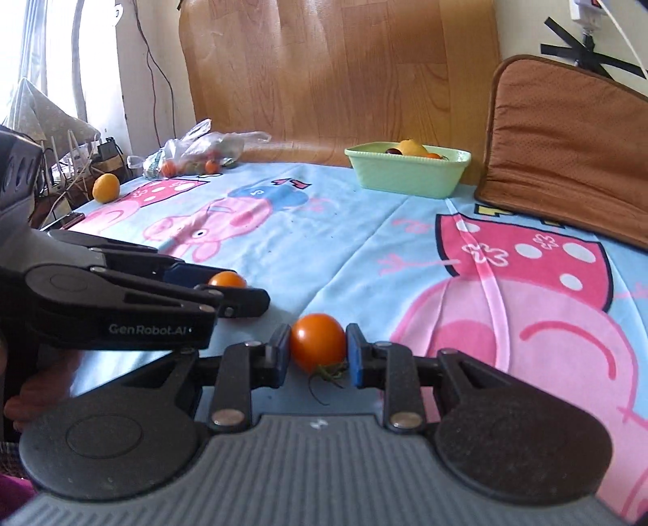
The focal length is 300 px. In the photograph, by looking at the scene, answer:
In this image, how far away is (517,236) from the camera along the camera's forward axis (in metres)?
0.256

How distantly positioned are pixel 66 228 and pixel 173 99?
560 mm

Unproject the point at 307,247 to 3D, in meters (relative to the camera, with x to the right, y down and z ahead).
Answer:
(-0.009, -0.012, 0.268)

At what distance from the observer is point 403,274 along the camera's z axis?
0.713 ft

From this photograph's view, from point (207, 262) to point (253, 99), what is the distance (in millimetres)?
526

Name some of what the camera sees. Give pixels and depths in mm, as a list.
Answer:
- rounder tomato (318, 341): 127 mm

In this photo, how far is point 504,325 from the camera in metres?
0.159

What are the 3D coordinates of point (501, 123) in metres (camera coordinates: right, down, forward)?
(0.293, -0.218, 0.379)

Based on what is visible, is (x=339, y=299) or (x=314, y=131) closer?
(x=339, y=299)

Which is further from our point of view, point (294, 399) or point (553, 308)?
point (553, 308)

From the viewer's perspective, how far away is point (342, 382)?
0.130 m

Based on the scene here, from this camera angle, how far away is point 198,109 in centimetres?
72.5

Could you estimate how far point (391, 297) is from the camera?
19.7cm

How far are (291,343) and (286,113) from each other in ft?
1.938

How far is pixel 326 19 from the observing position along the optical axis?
428 millimetres

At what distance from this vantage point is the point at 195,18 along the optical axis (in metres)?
0.547

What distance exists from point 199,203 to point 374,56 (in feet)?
1.258

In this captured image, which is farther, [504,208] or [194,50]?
[194,50]
